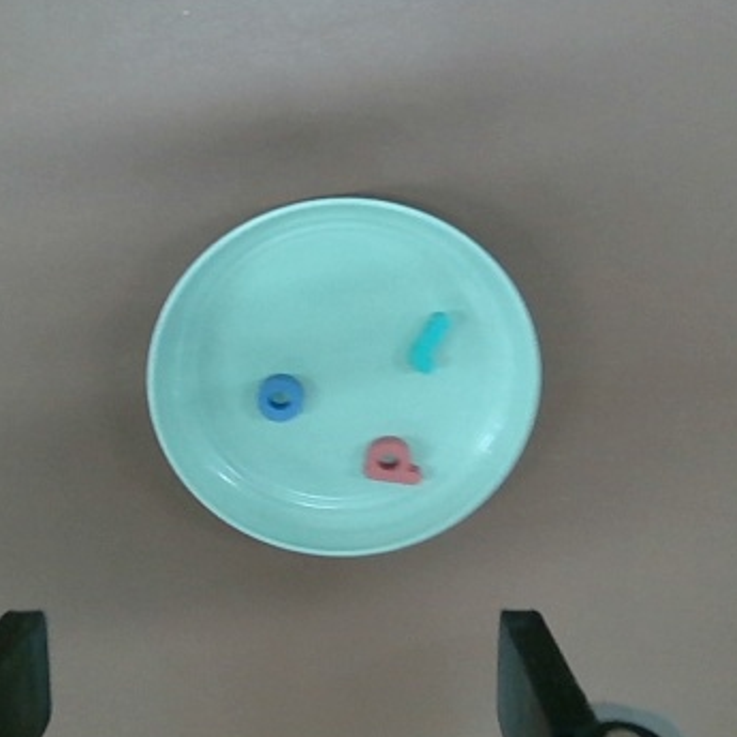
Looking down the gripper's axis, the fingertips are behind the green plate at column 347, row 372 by 0.279 m.
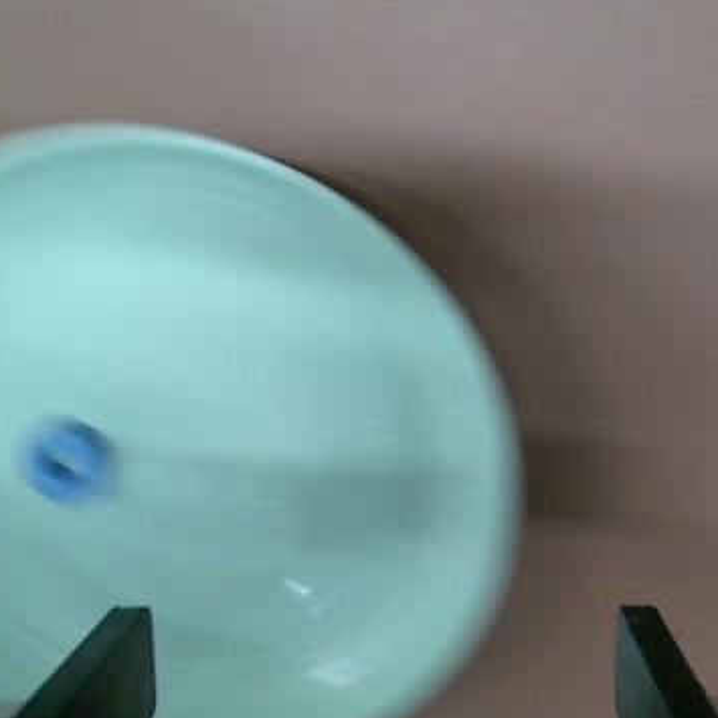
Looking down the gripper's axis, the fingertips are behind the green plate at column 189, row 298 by 0.067 m.
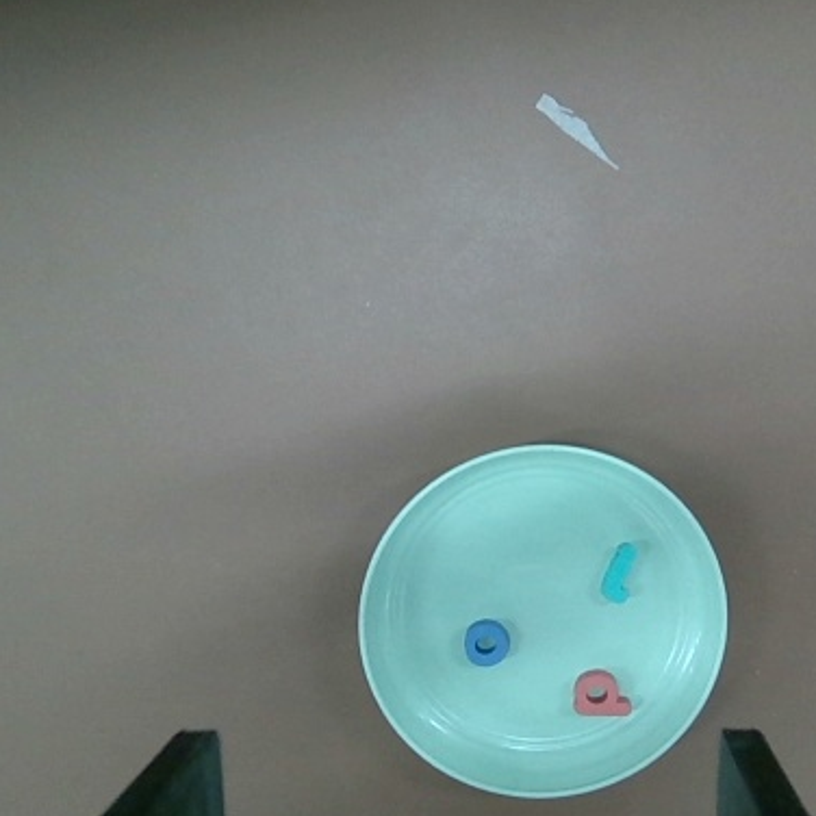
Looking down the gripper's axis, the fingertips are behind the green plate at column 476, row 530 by 0.299 m.
